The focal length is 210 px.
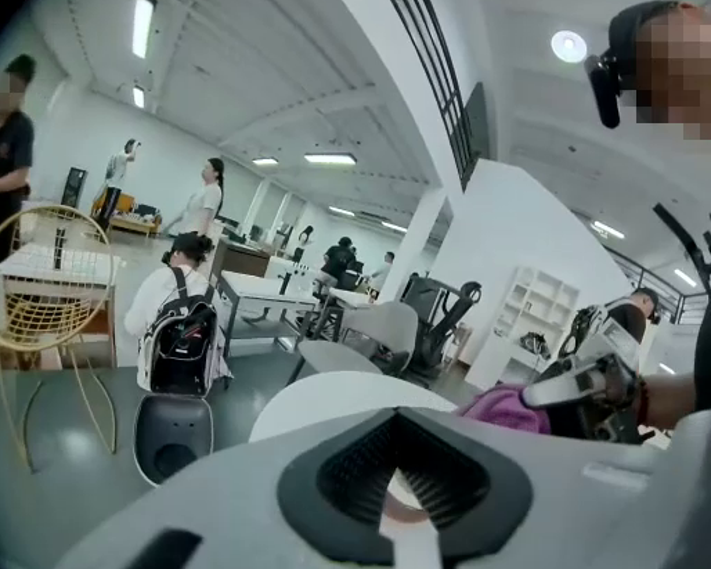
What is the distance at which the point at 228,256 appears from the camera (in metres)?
3.055

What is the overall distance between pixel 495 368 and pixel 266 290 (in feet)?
9.308

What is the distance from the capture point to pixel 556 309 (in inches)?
88.48

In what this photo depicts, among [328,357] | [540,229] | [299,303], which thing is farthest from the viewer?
[540,229]

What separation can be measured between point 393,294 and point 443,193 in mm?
1657

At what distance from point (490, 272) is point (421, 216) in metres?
1.444

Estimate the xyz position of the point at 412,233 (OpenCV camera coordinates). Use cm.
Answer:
(79.7, -74.1, 287.3)

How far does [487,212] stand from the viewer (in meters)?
3.124

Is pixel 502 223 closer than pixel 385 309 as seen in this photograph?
No

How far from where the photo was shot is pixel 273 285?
1685 millimetres

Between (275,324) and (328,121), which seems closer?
(275,324)

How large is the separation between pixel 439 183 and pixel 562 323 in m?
2.788

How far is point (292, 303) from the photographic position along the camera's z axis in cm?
162.7

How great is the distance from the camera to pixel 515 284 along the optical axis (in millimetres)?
2602

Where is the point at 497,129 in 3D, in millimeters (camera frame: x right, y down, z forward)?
(2980, -3631, 3507)

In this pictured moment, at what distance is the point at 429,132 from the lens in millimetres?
1935

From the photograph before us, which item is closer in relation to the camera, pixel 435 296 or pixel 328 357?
pixel 328 357

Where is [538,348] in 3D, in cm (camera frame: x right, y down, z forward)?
(243.4, 82.3, 206.3)

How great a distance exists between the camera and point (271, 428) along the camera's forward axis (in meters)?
0.271

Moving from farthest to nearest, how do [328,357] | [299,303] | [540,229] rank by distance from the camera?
[540,229] → [299,303] → [328,357]

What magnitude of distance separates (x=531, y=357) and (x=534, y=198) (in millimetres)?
2691

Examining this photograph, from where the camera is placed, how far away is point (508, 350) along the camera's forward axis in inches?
87.95

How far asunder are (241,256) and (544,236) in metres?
4.832
